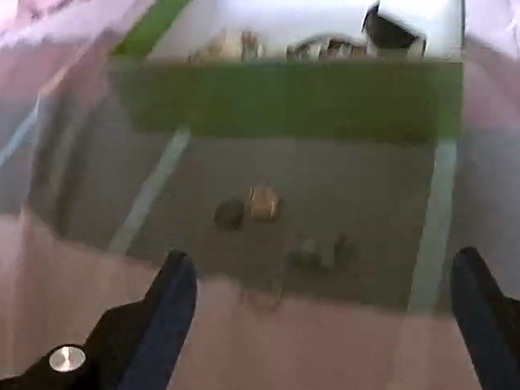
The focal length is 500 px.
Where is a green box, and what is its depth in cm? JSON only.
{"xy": [390, 98], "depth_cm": 32.9}
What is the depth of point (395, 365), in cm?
23.5
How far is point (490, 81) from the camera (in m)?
0.384
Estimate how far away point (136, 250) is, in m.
0.314
